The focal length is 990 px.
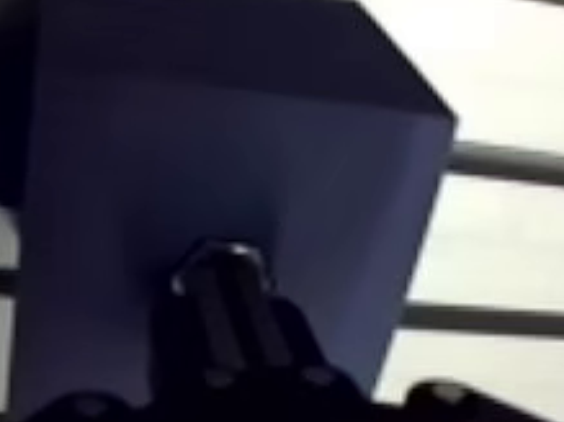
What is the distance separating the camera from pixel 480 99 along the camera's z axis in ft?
0.83

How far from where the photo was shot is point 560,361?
0.30 meters

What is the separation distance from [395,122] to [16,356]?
0.271ft

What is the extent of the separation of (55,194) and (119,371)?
40 mm

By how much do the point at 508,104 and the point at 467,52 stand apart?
0.02 m

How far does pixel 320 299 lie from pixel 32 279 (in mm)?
54

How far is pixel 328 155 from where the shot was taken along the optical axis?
17.4cm

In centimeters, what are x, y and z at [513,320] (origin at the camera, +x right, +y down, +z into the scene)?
(7.2, 3.3, 29.7)

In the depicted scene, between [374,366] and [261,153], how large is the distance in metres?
0.05

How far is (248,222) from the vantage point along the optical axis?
6.98 inches

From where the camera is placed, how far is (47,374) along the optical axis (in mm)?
184

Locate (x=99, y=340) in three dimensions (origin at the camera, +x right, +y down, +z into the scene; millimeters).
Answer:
(-34, 24, 183)

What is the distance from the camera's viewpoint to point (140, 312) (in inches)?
7.14

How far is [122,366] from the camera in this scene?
18.6cm

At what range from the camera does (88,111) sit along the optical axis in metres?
0.16

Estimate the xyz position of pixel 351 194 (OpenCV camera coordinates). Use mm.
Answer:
(13, -3, 178)

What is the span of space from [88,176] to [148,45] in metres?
0.03

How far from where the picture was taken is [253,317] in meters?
0.16
